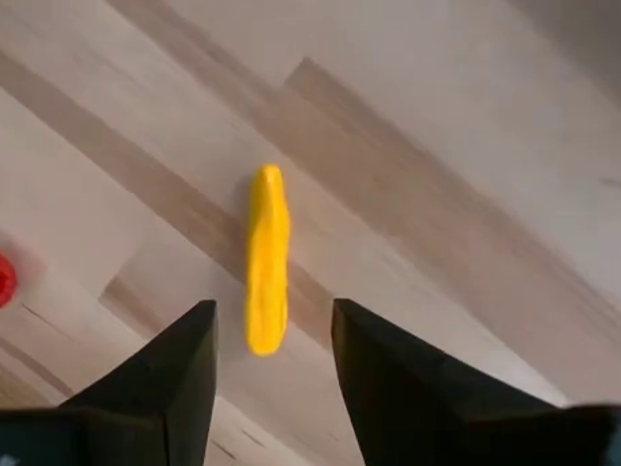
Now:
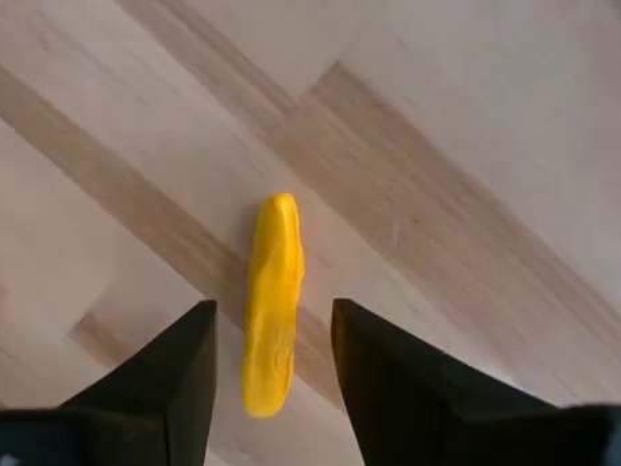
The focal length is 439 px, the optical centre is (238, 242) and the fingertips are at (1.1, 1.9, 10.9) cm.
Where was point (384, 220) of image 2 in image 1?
[355, 185]
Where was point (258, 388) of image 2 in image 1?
[258, 329]
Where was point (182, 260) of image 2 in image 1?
[191, 228]
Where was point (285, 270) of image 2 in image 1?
[275, 230]
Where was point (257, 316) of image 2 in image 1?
[253, 270]
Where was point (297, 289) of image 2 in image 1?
[286, 245]
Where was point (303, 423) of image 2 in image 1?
[298, 363]
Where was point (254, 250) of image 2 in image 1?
[249, 215]
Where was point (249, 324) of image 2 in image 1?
[247, 278]
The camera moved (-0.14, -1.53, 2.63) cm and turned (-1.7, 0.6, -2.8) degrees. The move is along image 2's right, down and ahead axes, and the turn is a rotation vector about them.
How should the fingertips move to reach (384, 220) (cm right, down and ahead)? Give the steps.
Same point in image 1: (355, 185)
Lens distortion: small
With the camera's turn undone = (355, 185) rotated by (1.7, -0.6, 2.8) degrees = (354, 178)
Disparity in y = 178 − 220 = -42 px
Pixels from centre = 178 − 242 = -64 px
Depth = (focal length × move down − pixels from centre × move ahead) / disparity = (439 × (-1.53) − (-64) × 2.63) / (-42) = (-671.67 − (-168.32)) / (-42) = -503.35 / (-42) = 12.0 cm
Right of the camera = (x − centre x) × depth / focal length = (384 − 238) × 12.0 / 439 = 4.0 cm
Down from the camera = (y − centre y) × depth / focal length = (220 − 242) × 12.0 / 439 = -0.6 cm
From the fingertips = (right, down, depth) − fingertips = (4.0, -0.6, 12.0) − (1.1, 1.9, 10.9) = (2.9, -2.5, 1.1) cm
Between the fingers? no
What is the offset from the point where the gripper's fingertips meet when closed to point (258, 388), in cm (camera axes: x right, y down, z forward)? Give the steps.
Same point in image 1: (258, 329)
Lens distortion: small
With the camera's turn undone = (258, 329) rotated by (1.7, -0.6, 2.8) degrees = (249, 316)
Disparity in y = 316 − 388 = -72 px
Pixels from centre = 316 − 242 = 74 px
Depth = (focal length × move down − pixels from centre × move ahead) / disparity = (439 × (-1.53) − 74 × 2.63) / (-72) = (-671.67 − 194.62) / (-72) = -866.29 / (-72) = 12.0 cm
Right of the camera = (x − centre x) × depth / focal length = (258 − 238) × 12.0 / 439 = 0.5 cm
Down from the camera = (y − centre y) × depth / focal length = (388 − 242) × 12.0 / 439 = 4.0 cm
From the fingertips = (right, down, depth) − fingertips = (0.5, 4.0, 12.0) − (1.1, 1.9, 10.9) = (-0.6, 2.1, 1.1) cm
Between the fingers? no
